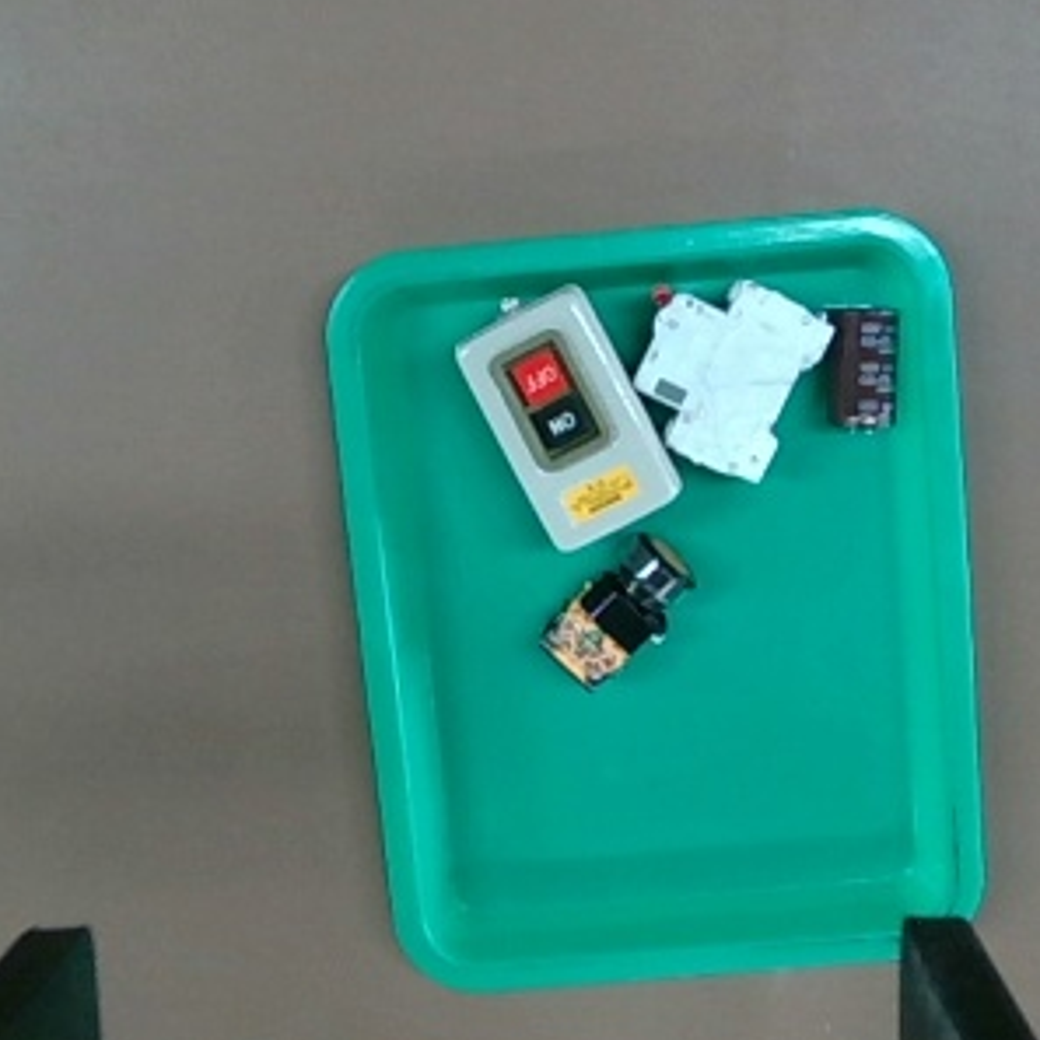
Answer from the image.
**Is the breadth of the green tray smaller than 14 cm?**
No.

